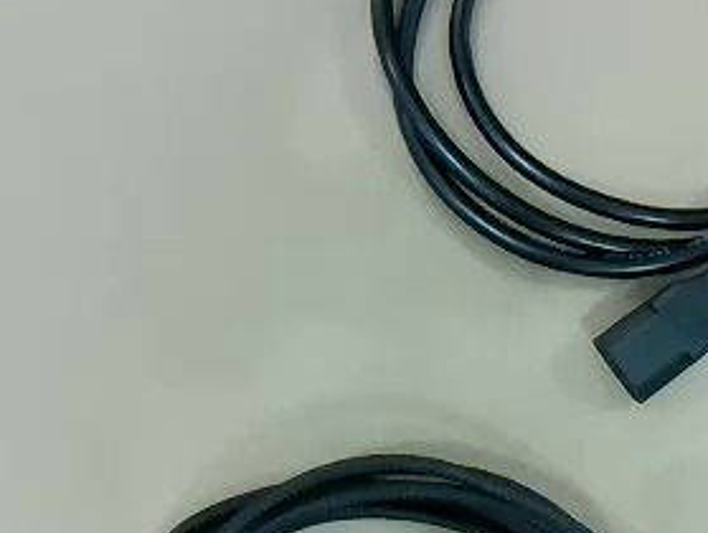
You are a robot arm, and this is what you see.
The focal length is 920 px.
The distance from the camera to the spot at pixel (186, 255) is 26 centimetres.
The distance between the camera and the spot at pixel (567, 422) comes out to 25 centimetres.
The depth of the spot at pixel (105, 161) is 27 centimetres.
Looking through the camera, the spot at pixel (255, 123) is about 27 centimetres away.
